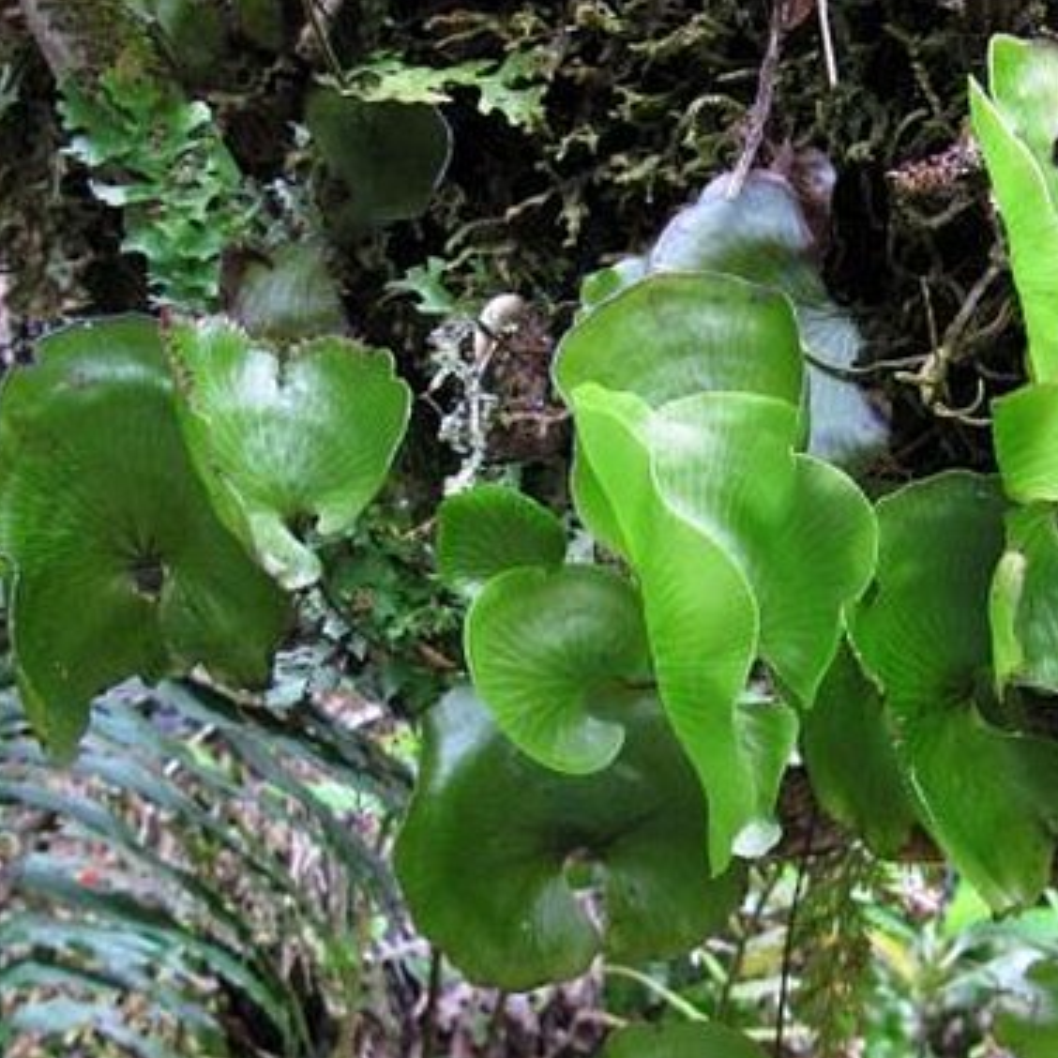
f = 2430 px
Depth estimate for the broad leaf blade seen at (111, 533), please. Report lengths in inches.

~20.9 inches

